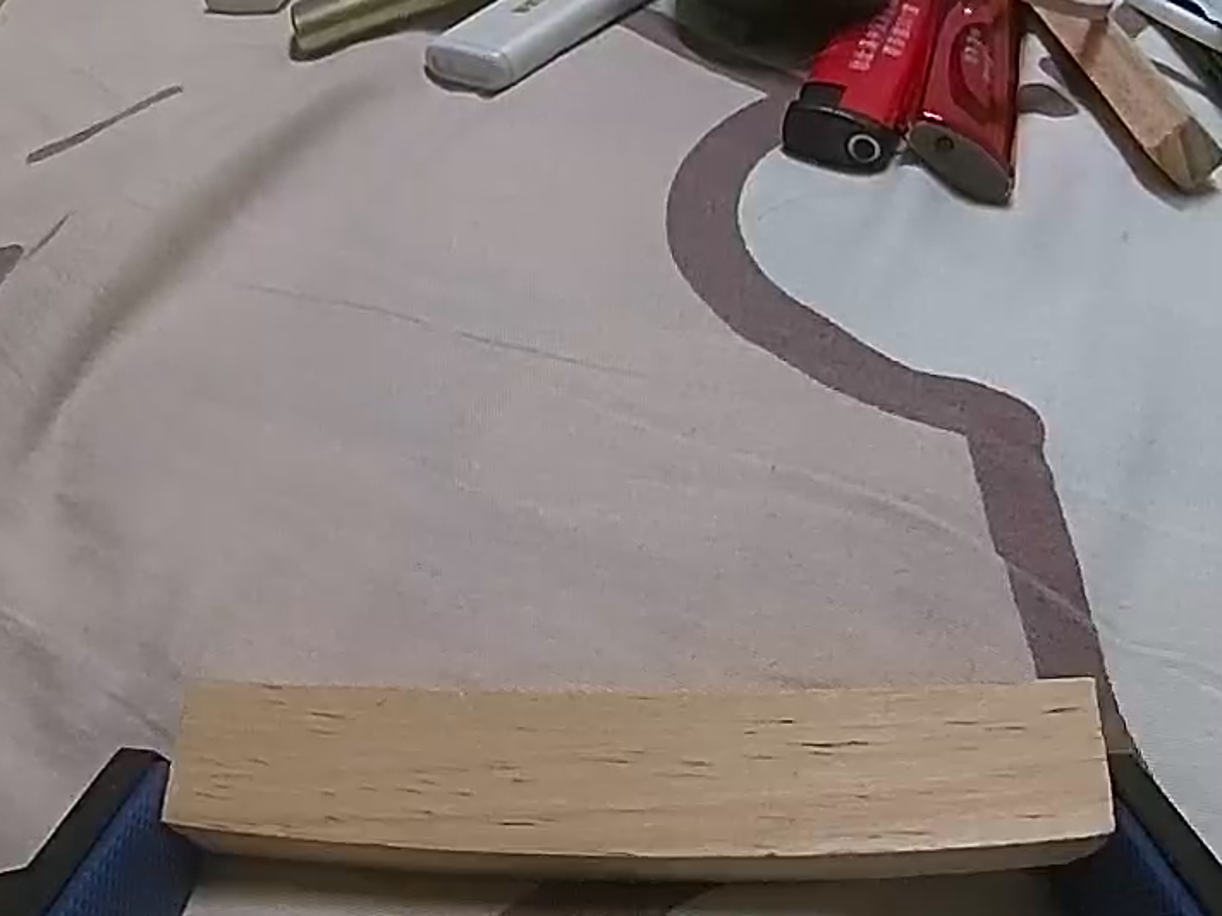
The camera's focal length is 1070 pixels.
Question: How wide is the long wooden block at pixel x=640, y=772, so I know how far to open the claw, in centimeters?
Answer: 1.8 cm

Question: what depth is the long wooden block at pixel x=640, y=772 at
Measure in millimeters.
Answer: 97 mm

